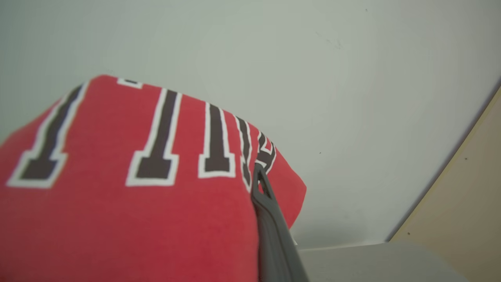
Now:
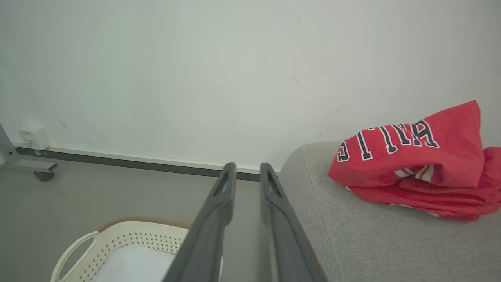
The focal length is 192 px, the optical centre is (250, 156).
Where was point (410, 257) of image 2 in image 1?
out of view
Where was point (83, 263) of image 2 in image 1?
out of view
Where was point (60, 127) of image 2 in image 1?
out of view
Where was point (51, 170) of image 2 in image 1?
out of view
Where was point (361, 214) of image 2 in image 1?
out of view
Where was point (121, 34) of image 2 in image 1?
out of view
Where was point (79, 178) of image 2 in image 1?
out of view
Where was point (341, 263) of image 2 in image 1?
out of view
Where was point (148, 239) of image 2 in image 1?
out of view
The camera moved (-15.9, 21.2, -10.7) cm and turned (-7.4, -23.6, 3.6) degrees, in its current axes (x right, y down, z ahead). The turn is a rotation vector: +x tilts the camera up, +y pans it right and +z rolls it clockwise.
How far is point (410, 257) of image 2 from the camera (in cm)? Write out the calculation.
Same point in image 1: out of view, so can't triangulate
Depth ≈ 20.5 cm
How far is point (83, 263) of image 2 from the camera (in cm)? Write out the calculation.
Same point in image 1: out of view, so can't triangulate
Depth ≈ 38.1 cm
